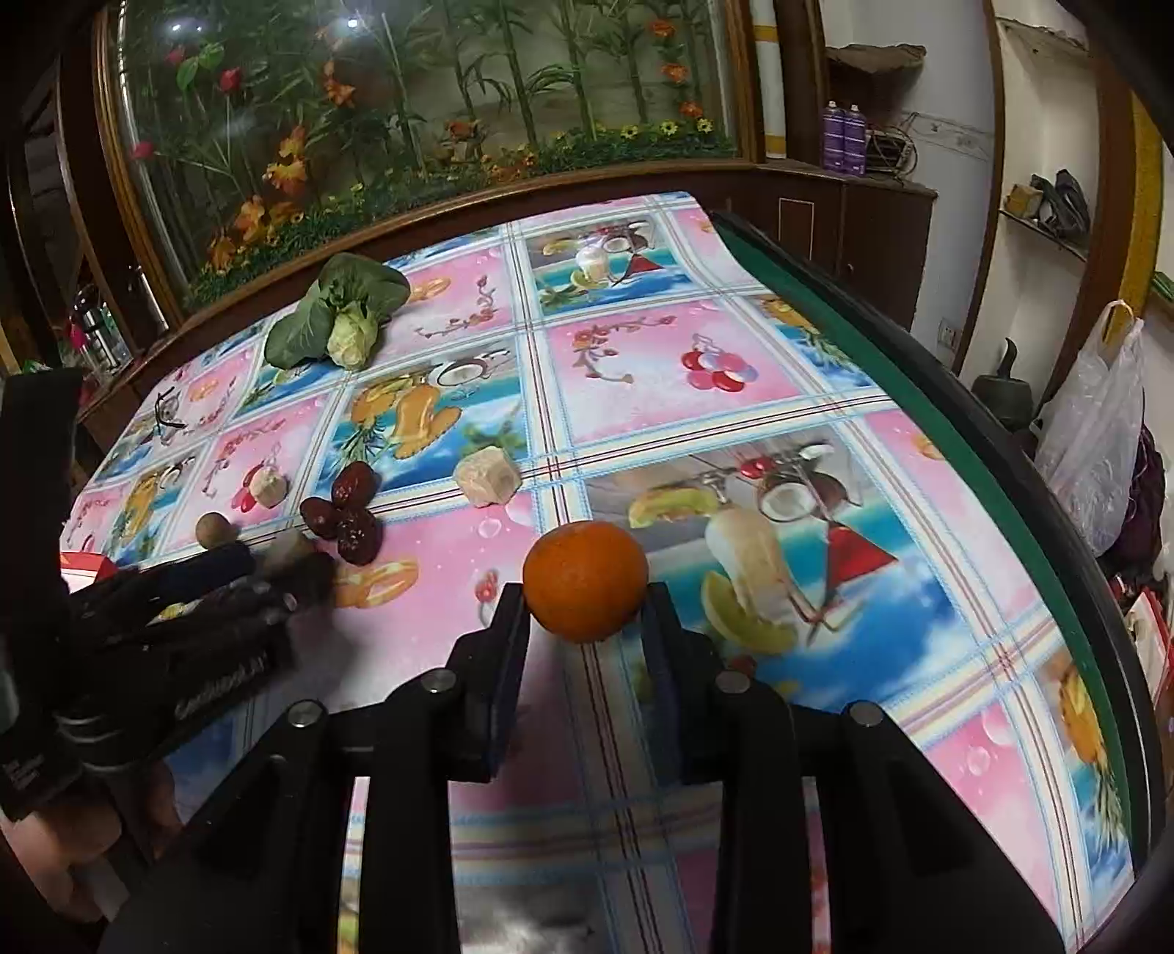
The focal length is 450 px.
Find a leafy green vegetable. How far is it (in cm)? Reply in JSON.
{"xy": [299, 336], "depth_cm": 29.4}
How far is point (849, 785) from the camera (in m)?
0.052
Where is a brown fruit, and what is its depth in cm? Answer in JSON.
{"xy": [356, 485], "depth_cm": 18.9}
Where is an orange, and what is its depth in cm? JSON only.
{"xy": [585, 574], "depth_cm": 10.9}
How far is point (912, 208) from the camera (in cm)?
83.9
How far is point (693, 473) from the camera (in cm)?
18.0
